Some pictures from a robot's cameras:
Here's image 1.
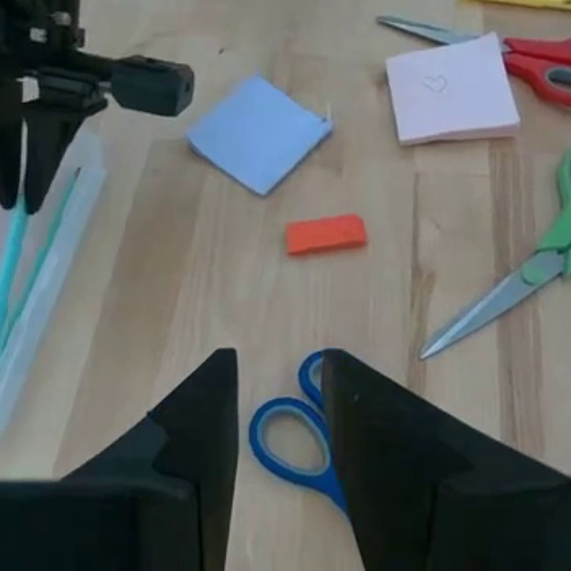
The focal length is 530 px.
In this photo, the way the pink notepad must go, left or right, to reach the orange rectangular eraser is left.
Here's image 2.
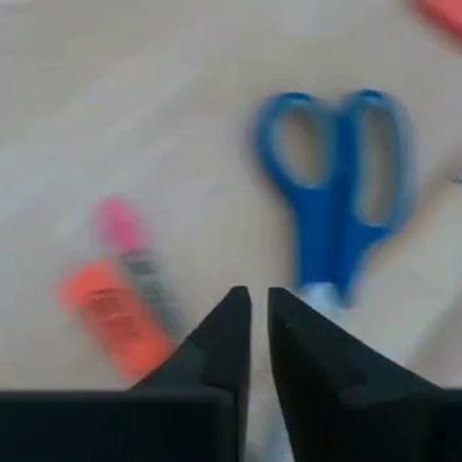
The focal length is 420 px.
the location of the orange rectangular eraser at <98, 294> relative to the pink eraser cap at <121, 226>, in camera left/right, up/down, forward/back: 0.3 inches left, 1.0 inches down and 0.4 inches back
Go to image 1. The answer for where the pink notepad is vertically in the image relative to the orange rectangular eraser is up.
